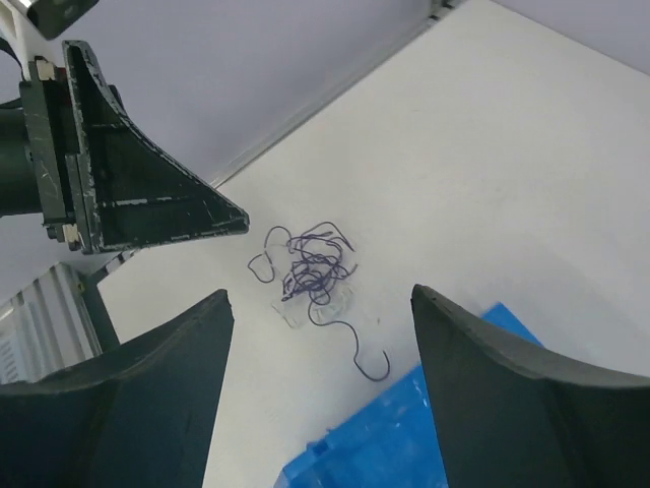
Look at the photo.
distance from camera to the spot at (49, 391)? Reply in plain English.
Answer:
The estimated depth of the spot at (49, 391) from the camera is 0.056 m.
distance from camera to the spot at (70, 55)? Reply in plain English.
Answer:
The estimated depth of the spot at (70, 55) from the camera is 0.180 m.
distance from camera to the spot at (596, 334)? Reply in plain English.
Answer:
The estimated depth of the spot at (596, 334) from the camera is 0.368 m.
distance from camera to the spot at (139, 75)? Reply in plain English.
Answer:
The estimated depth of the spot at (139, 75) from the camera is 0.471 m.
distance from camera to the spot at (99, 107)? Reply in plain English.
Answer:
The estimated depth of the spot at (99, 107) from the camera is 0.190 m.
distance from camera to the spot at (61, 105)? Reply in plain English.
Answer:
The estimated depth of the spot at (61, 105) from the camera is 0.196 m.
